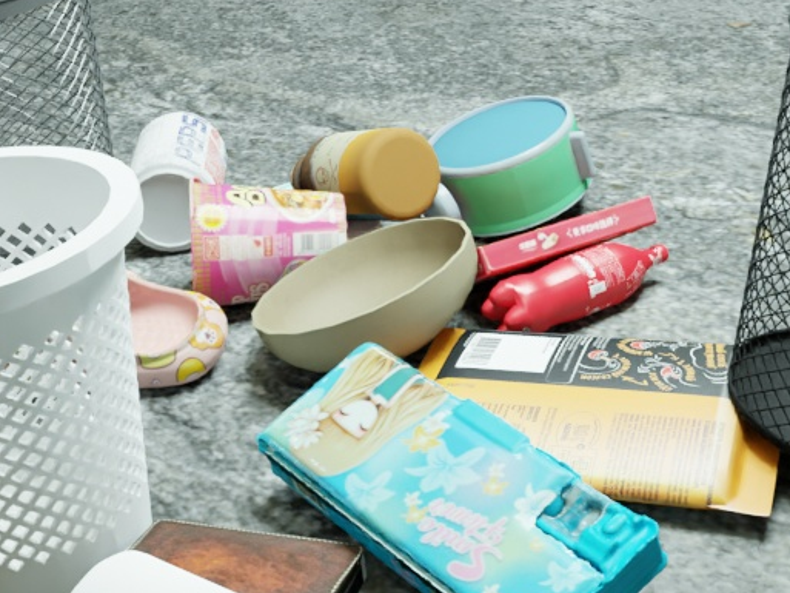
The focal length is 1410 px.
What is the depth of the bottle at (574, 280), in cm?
94.0
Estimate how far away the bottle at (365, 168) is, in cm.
107.5
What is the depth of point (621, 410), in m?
0.795
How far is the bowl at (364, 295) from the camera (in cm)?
91.5
